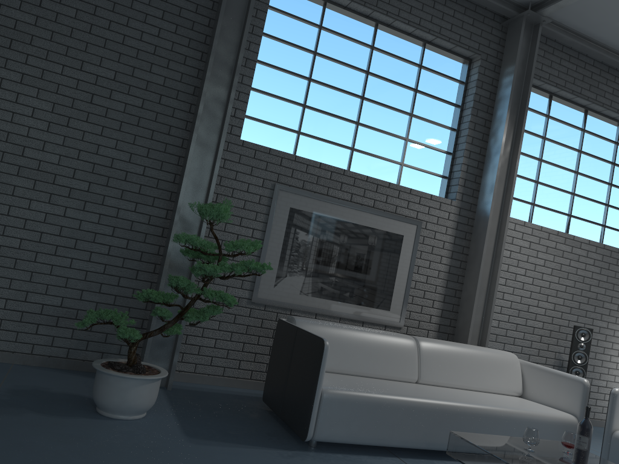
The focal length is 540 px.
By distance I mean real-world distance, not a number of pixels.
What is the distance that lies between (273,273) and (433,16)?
2.90m

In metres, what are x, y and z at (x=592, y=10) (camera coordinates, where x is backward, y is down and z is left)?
(-5.09, -2.10, -2.69)

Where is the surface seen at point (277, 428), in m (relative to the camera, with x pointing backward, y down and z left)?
(-3.50, 1.28, 0.21)

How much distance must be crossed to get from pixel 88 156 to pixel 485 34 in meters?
3.92

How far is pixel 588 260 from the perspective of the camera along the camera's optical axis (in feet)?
19.3

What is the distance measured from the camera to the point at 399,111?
519 cm

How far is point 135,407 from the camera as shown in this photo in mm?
3054

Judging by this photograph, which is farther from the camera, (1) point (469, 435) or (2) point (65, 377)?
(2) point (65, 377)

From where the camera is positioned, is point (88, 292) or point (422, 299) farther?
point (422, 299)

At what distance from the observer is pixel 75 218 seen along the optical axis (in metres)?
3.93

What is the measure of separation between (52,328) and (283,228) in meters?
1.91

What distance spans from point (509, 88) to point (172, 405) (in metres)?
4.10

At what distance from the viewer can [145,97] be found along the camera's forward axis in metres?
4.12

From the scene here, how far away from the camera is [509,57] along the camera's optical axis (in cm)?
522

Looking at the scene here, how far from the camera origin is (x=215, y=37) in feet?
13.2

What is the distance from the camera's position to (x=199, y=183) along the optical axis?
4063 millimetres

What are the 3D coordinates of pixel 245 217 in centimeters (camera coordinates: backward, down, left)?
(-442, -12, 53)

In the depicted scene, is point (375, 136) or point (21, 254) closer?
point (21, 254)

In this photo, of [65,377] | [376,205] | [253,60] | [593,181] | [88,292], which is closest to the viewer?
[65,377]

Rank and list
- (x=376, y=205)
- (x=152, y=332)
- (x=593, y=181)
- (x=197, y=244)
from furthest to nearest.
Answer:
(x=593, y=181) → (x=376, y=205) → (x=152, y=332) → (x=197, y=244)

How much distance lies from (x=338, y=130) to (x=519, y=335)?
9.24ft

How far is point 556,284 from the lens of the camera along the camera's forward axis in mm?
5710

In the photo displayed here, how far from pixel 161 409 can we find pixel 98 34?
2.74m
